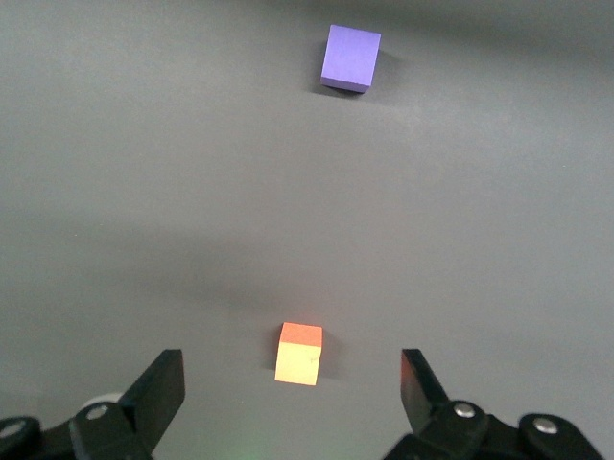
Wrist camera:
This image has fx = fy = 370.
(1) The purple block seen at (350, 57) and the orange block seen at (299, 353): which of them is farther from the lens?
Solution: The orange block.
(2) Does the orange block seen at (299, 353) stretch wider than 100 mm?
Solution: No.
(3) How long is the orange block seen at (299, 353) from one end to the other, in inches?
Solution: 3.4 in.
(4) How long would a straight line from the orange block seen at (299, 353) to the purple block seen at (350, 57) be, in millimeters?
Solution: 393 mm.
